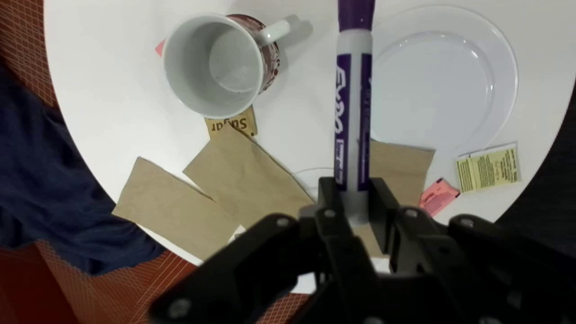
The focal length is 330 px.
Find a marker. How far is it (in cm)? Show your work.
Position in the image: (354, 99)
Opposite edges: (335, 110), (370, 111)
Apparent size = √((370 − 335)² + (111 − 110)²) = 35 px
Physical size ≈ 1.7 cm
Depth = focal length × physical size / apparent size = 330 × 1.7 / 35 = 16.0 cm
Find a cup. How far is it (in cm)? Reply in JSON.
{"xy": [213, 65], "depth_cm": 38.0}
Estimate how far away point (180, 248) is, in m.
0.518
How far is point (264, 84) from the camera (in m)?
0.330
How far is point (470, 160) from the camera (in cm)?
39.6
